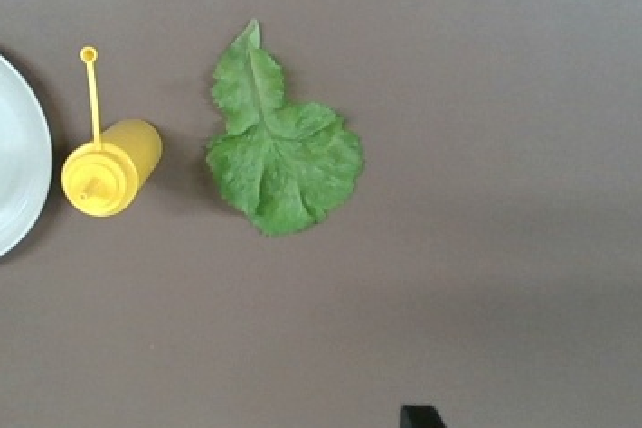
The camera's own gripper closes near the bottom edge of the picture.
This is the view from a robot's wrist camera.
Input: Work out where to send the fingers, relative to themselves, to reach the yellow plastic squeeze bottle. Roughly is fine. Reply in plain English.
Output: About 7 cm to the left, 3 cm up and 26 cm forward.
